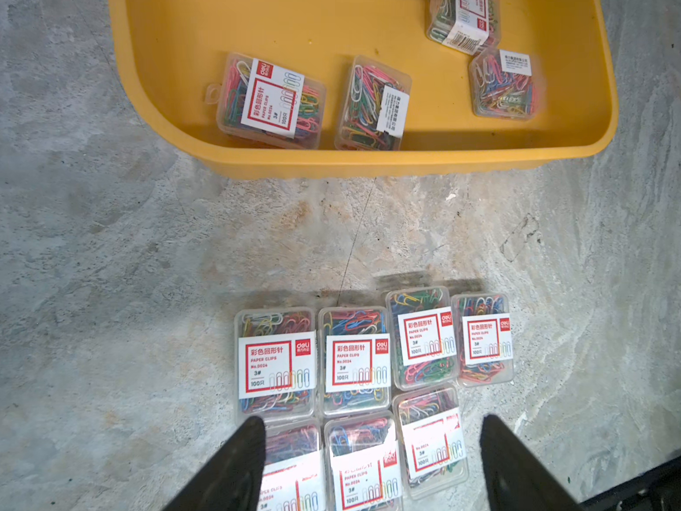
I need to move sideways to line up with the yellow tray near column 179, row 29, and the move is 13.9cm to the left.
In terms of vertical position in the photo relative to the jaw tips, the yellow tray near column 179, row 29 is further up.
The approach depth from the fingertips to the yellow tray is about 19.9cm.
